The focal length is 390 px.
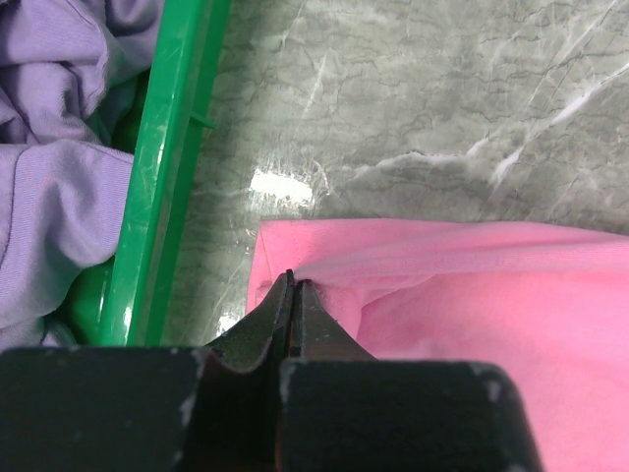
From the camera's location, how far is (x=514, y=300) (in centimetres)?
18.3

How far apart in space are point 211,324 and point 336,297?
0.07 meters

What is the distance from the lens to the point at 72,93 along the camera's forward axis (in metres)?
0.15

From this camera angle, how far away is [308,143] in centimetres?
18.3

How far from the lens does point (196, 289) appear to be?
0.19m

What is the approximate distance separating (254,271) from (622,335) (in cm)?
17.9

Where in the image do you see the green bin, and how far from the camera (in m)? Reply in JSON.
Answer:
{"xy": [162, 197], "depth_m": 0.129}

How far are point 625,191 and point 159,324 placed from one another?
0.23 m

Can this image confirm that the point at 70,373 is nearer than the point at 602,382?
Yes

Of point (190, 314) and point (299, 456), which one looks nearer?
point (299, 456)

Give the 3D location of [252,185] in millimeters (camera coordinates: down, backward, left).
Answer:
(-26, -186, 29)

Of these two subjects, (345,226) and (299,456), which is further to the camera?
(345,226)

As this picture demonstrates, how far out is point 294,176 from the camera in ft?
0.60

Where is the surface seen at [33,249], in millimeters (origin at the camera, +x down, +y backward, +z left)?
(4, -140, 103)

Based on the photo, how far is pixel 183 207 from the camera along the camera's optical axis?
0.590 feet

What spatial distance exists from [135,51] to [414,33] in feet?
0.41

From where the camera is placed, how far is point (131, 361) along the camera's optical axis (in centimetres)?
3.3

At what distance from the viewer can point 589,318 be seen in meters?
0.18
